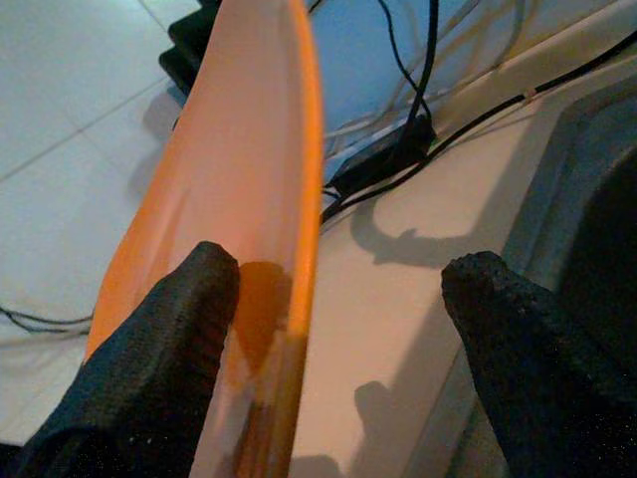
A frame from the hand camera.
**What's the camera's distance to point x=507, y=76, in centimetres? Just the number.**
36

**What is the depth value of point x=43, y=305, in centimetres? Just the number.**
62

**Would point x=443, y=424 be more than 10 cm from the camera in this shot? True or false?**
true

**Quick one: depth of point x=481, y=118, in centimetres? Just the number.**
37

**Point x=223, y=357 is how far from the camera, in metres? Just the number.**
0.11

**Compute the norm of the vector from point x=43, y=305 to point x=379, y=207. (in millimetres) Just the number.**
556

